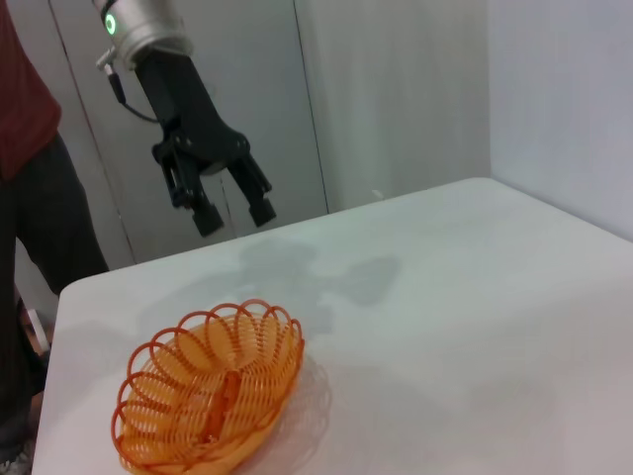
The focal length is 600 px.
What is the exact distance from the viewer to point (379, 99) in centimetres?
127.9

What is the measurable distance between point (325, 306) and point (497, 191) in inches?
13.72

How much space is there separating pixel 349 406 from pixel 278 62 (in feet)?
4.63

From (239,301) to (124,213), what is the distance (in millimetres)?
1422

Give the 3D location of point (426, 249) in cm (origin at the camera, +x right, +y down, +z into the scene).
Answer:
(11.9, 1.2, 68.7)

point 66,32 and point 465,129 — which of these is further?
point 66,32

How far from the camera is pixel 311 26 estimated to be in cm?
157.8

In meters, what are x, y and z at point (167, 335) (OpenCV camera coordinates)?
(-0.150, 0.093, 0.578)

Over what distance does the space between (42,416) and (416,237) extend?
0.43 meters

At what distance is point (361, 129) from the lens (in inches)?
56.38

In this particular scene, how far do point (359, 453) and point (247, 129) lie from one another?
4.845 feet

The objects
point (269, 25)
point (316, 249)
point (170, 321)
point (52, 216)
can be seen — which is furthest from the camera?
point (269, 25)

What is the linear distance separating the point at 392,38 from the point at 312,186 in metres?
0.80

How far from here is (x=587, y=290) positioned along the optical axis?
1.880 feet

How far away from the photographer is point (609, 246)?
25.38 inches

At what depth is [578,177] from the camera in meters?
0.70

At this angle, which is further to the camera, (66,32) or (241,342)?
(66,32)

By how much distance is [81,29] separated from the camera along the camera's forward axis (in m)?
1.67

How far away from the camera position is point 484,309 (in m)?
0.56

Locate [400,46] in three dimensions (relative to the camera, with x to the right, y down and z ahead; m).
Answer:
(0.144, -0.361, 1.126)

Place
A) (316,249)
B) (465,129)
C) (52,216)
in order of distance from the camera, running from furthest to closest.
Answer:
(52,216)
(465,129)
(316,249)

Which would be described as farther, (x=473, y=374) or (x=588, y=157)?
(x=588, y=157)

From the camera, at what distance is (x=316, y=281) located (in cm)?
64.8
